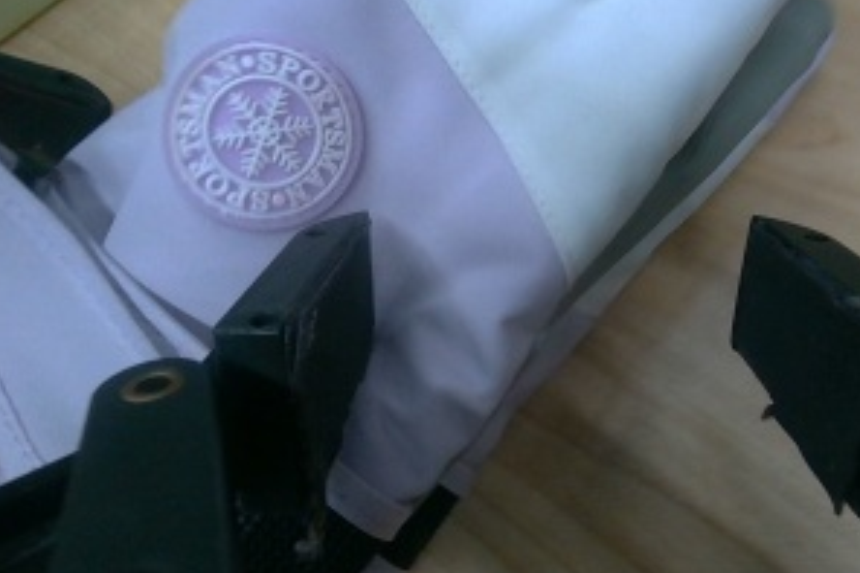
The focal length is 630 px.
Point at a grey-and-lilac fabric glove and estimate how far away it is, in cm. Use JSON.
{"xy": [457, 50], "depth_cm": 9.5}
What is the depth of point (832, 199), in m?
0.148
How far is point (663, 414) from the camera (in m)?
0.131
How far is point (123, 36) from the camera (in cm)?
22.6
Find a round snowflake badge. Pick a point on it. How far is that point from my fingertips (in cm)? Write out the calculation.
Where the fingertips would meet: at (542, 269), depth ≈ 11.2 cm
Round snowflake badge: at (265, 117), depth ≈ 9.0 cm
Ahead = object depth - fingertip depth = 9.0 - 11.2 = -2.2 cm
Right of the fingertips ≈ -4.1 cm
Down from the fingertips ≈ -2.3 cm
Straight-line distance = sqrt(ahead^2 + right^2 + down^2) = sqrt((-2.2)^2 + (-4.1)^2 + (-2.3)^2) = 5.2 cm
